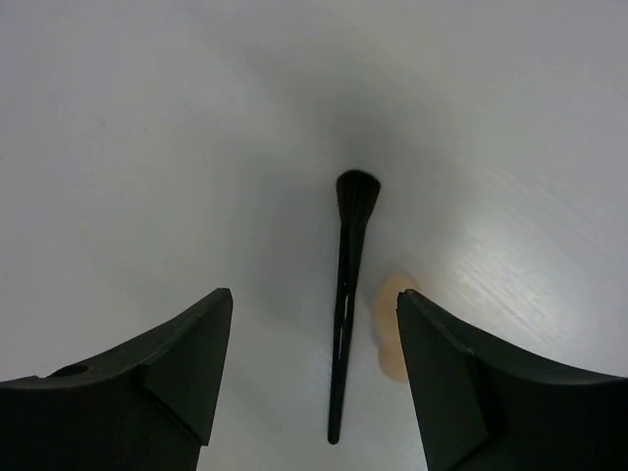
the black brush at [345, 294] lateral displacement from the fingertips - right by 0.018 m
fingers to the black brush at [345, 294] forward along the gripper's axis - 0.048 m
